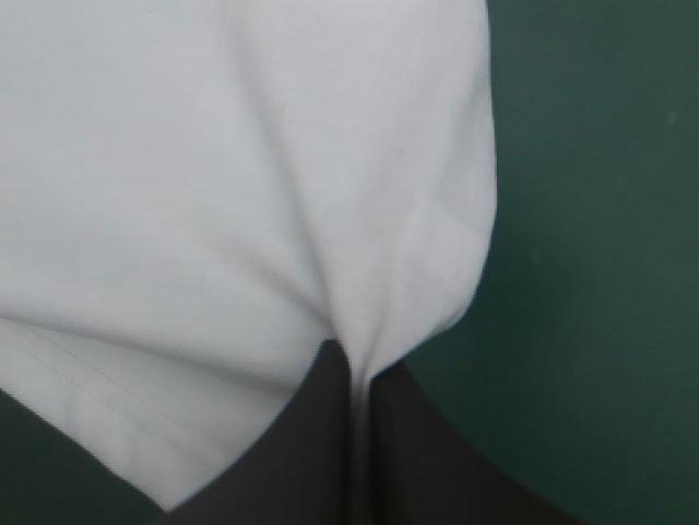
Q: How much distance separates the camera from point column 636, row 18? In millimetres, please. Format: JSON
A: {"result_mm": 228}
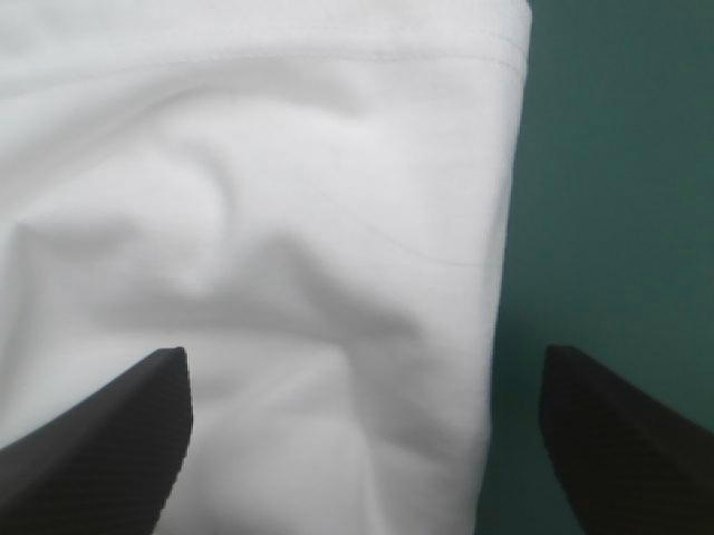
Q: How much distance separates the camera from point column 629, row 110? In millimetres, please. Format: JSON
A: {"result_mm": 146}
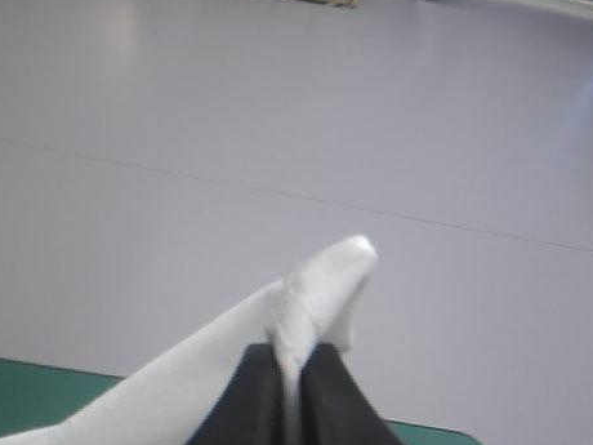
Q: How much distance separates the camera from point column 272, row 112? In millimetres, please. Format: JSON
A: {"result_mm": 3019}
